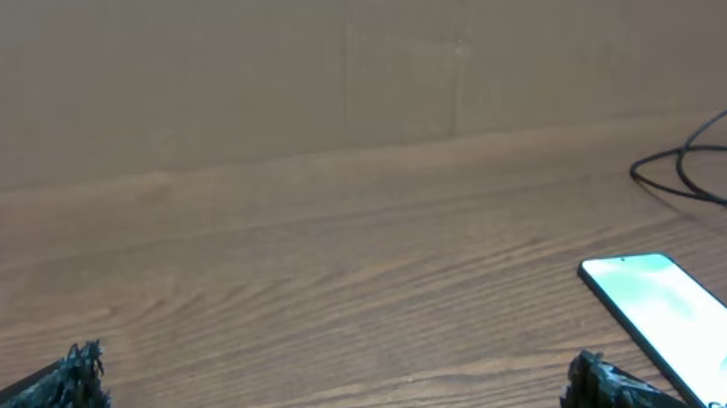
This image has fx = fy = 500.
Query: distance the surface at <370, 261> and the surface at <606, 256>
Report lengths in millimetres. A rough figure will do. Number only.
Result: 200
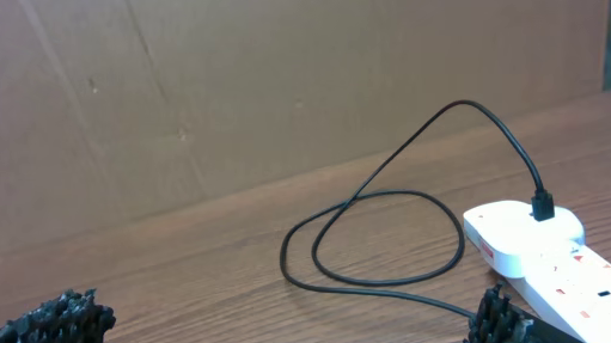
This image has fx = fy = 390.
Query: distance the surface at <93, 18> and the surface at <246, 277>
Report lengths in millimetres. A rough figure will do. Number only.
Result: 423
